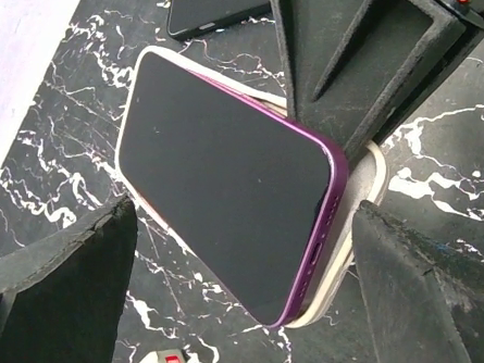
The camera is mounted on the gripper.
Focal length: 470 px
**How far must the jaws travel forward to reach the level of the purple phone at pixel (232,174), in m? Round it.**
0.03 m along the approach axis.

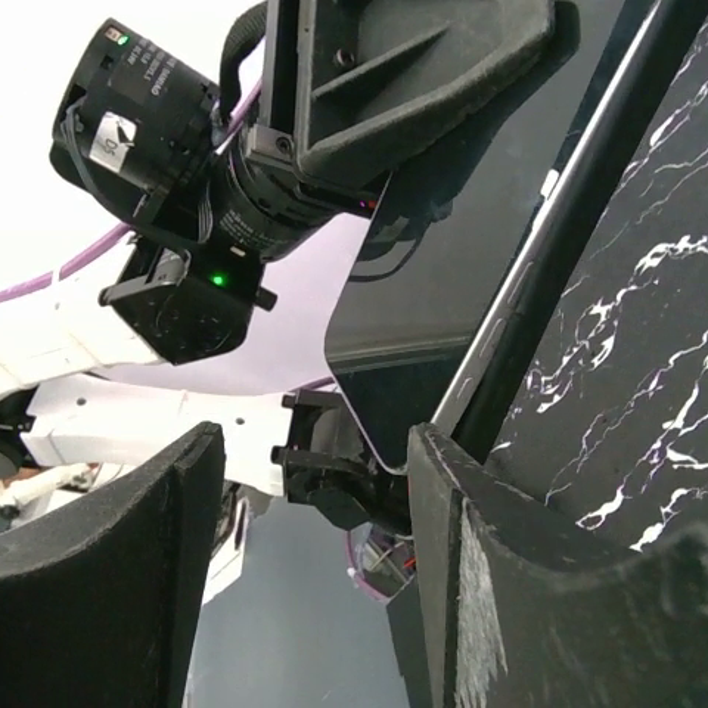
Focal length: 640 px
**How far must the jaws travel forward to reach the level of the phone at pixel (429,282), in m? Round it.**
0.04 m along the approach axis.

